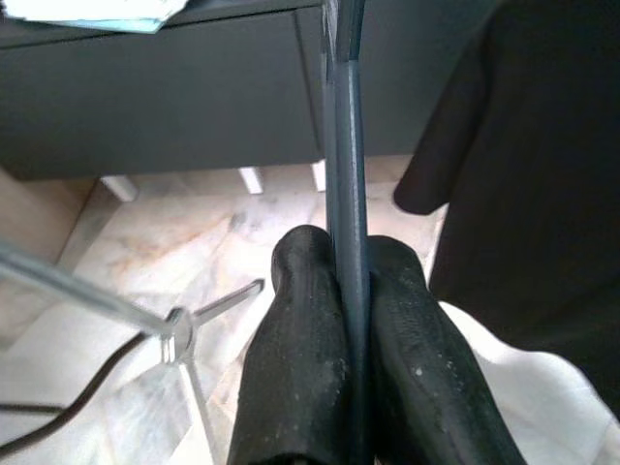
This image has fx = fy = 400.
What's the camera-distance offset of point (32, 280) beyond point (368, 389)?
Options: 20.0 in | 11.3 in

11.3 in

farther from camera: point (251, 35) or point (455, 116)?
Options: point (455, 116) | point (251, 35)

point (251, 35)

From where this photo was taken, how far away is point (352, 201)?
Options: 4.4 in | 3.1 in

3.1 in

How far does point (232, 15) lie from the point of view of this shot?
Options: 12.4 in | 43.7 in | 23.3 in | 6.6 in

23.3 in

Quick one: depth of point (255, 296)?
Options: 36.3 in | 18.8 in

36.3 in

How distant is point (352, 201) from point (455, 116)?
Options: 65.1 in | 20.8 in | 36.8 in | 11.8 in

11.8 in

